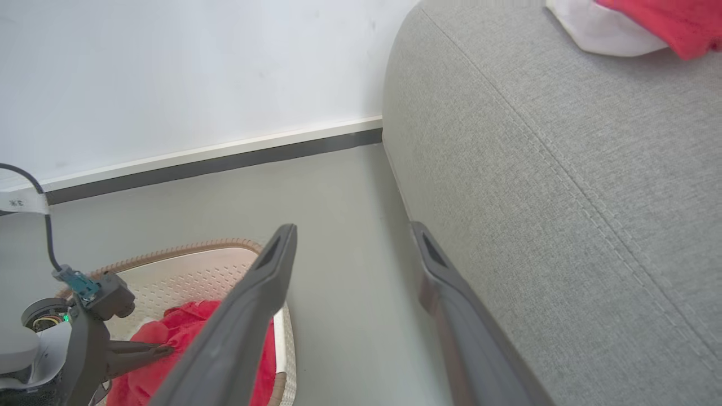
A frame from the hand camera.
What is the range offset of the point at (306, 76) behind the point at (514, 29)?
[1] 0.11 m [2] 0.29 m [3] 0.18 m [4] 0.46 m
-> 2
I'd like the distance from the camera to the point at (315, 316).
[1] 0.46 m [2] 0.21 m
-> 1
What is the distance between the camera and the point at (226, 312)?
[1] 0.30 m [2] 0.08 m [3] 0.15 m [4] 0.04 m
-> 2
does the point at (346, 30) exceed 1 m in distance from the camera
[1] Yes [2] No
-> 2
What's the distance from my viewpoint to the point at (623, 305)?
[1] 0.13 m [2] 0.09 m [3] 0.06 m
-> 1
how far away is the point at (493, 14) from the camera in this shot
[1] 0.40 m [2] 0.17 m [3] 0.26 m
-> 3
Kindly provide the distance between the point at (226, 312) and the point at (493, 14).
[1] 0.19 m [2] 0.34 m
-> 2
